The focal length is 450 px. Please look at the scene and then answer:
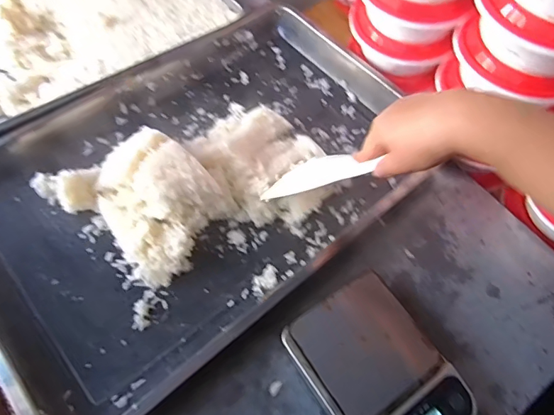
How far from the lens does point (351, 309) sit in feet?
1.63

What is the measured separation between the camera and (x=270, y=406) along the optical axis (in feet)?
1.61

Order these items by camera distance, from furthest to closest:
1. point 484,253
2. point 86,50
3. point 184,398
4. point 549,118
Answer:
point 86,50 > point 484,253 > point 184,398 > point 549,118

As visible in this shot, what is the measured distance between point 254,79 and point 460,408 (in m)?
0.53

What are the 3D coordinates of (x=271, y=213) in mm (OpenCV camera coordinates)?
(-7, 8, 587)

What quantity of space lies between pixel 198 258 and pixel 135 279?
0.251 ft

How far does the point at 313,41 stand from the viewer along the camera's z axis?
0.72 m

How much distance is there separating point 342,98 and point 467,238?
0.923ft

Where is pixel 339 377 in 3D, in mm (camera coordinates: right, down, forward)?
(65, 173, 469)

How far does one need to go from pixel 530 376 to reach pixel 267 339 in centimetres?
29.9

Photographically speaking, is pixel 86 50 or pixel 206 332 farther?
pixel 86 50

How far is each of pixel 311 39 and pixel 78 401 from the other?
0.59 meters

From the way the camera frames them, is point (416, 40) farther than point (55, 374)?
Yes

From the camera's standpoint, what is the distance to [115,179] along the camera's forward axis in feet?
1.88

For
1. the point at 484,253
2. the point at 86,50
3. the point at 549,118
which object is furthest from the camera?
the point at 86,50

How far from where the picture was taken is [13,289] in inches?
21.22

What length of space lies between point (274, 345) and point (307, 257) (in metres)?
0.11

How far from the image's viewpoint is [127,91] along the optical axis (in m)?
0.65

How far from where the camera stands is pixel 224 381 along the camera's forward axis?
1.630ft

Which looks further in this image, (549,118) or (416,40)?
(416,40)

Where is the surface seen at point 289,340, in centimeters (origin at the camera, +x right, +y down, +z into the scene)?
(1.3, 14.1, 48.9)

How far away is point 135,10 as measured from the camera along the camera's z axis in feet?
2.45

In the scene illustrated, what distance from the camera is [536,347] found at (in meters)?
0.52
